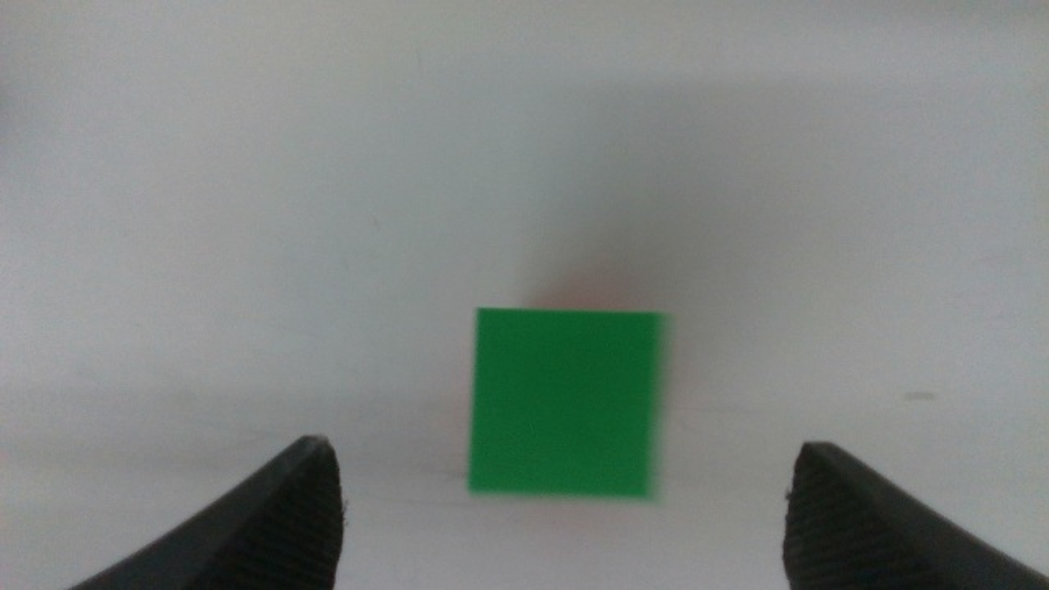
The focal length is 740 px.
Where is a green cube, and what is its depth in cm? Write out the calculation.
Position in the image: (566, 371)
Edge pixels: (474, 398), (656, 407)
Size in pixels = √((656 - 474)² + (407 - 398)²) = 182 px
True size ≈ 5.1 cm
Distance = focal length · true size / size in pixels = 740 · 5.1 / 182 = 20.7 cm
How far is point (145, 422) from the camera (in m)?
0.315
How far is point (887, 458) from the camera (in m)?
0.293
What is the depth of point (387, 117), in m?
0.318
